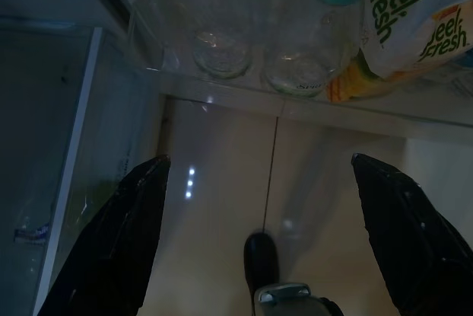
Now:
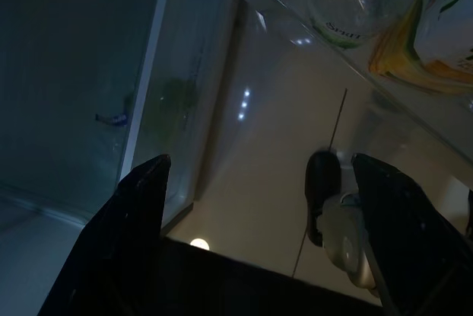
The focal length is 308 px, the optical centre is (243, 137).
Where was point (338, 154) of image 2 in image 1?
[272, 232]
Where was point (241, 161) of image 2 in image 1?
[177, 255]
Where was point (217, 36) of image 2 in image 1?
[144, 137]
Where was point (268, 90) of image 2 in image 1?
[197, 182]
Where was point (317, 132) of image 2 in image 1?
[248, 217]
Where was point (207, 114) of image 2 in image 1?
hidden
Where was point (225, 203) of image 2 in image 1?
[164, 302]
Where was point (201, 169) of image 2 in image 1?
hidden
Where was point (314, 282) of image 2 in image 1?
out of view
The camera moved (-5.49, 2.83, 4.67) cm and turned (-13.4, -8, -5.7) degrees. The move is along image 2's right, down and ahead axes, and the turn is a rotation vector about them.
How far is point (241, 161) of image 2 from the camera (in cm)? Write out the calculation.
In image 1: (177, 255)
Lens distortion: small
Without the rotation = (177, 255) rotated by (13.4, 8, 5.7) degrees = (216, 172)
Parallax in x = 216 - 241 = -25 px
Pixels from centre = 216 - 243 = -27 px
Depth = (focal length · move right - pixels from centre · move ahead) / parallax = (308 · (-5.49) - (-27) · 4.67) / (-25) = (-1690.92 - (-126.09)) / (-25) = -1564.83 / (-25) = 62.6 cm
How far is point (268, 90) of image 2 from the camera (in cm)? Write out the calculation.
In image 1: (197, 182)
Lens distortion: small
Without the rotation = (197, 182) rotated by (13.4, 8, 5.7) degrees = (240, 107)
Parallax in x = 240 - 268 = -28 px
Pixels from centre = 240 - 243 = -3 px
Depth = (focal length · move right - pixels from centre · move ahead) / parallax = (308 · (-5.49) - (-3) · 4.67) / (-28) = (-1690.92 - (-14.01)) / (-28) = -1676.91 / (-28) = 59.9 cm
